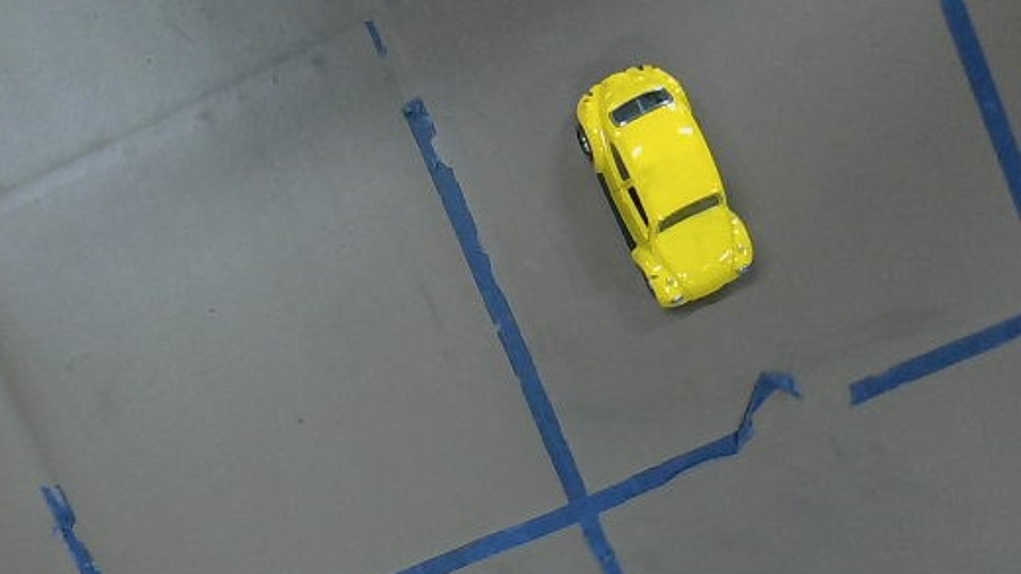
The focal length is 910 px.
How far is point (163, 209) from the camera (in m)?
0.405
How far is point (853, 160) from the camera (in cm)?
39.5
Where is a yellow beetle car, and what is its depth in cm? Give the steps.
Position in the image: (639, 134)
Edge pixels: (611, 75), (714, 292)
Apparent span = √((714 − 611)² + (292 − 75)²) = 240 px
Physical span ≈ 10.0 cm
Distance = focal length × physical span ÷ apparent span = 910 × 10.0 ÷ 240 = 37.9 cm
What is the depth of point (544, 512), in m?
0.408
